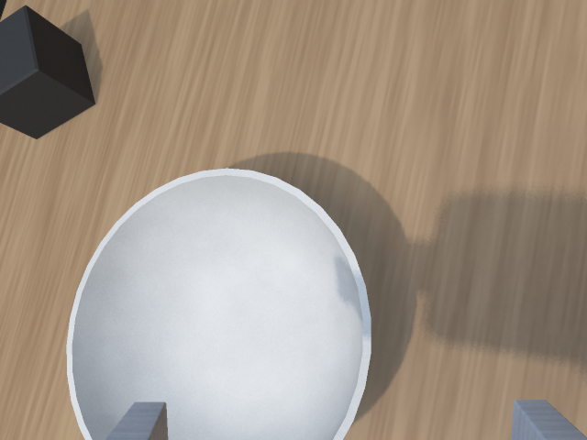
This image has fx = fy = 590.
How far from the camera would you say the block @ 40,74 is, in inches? 12.3
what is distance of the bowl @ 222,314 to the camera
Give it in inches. 11.0
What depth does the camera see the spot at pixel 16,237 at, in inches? 13.7
